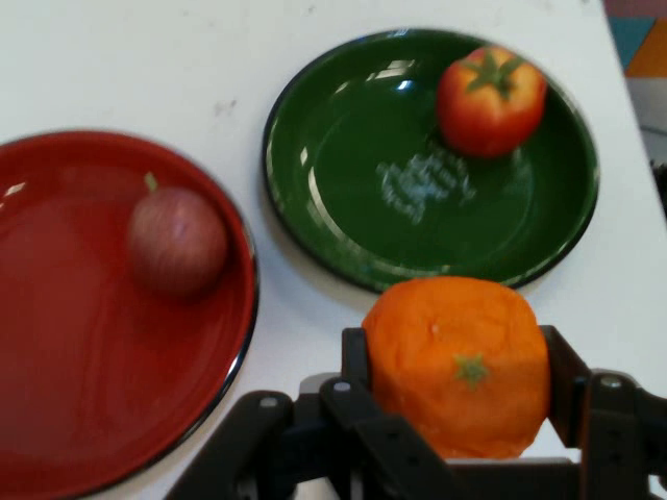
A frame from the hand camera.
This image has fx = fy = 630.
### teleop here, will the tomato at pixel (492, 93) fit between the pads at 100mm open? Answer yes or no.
Yes.

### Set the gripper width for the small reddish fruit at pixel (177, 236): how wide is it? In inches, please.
Looks like 2.3in.

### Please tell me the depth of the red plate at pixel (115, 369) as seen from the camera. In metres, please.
It's about 0.390m away.

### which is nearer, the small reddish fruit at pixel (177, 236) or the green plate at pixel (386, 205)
The small reddish fruit is closer.

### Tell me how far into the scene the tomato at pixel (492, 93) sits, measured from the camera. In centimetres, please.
Estimated at 40.9cm.

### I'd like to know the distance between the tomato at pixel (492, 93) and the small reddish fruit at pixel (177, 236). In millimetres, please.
Close to 219mm.

